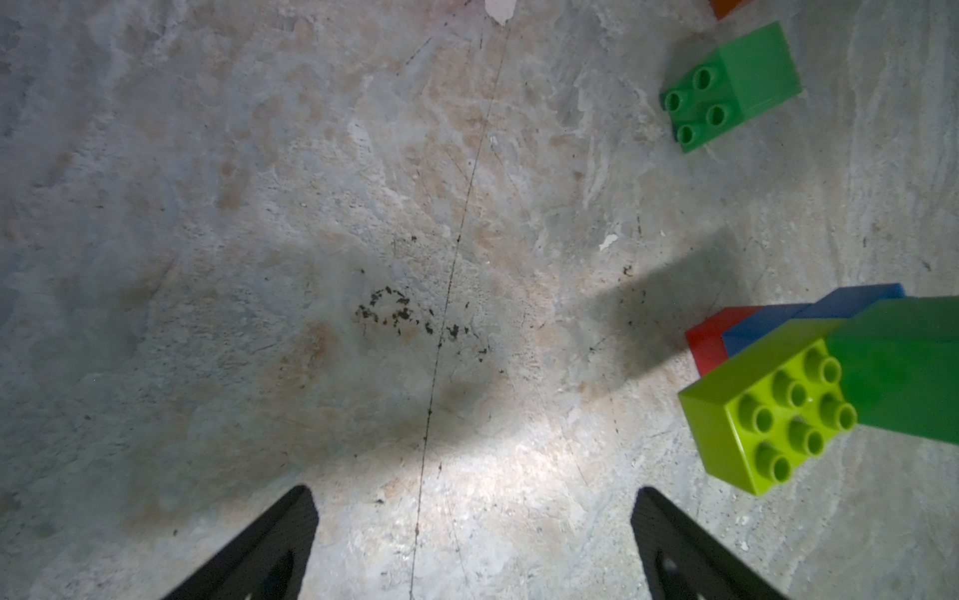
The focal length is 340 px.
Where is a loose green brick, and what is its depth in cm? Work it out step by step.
Pixel: (732, 86)
Opposite edges: (712, 52), (748, 119)
Size in pixels = √((748 - 712)² + (119 - 52)²) = 76 px
Actual size ≈ 3.2 cm
Depth = focal length × actual size / size in pixels = 340 × 3.2 / 76 = 14.3 cm
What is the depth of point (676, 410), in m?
0.17
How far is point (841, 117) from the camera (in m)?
0.21
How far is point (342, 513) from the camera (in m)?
0.13
